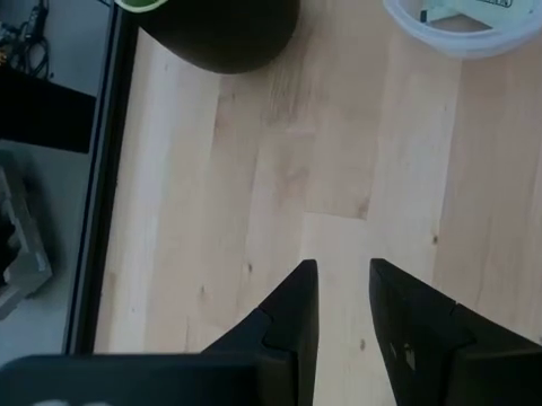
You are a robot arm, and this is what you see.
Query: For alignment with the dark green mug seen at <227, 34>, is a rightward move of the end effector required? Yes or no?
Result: No
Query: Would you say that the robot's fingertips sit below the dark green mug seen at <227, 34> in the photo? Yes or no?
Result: Yes.
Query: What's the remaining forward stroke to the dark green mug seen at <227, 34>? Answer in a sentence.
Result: In the pointing direction, the distance still to close between the jaws and the dark green mug seen at <227, 34> is 0.147 metres.
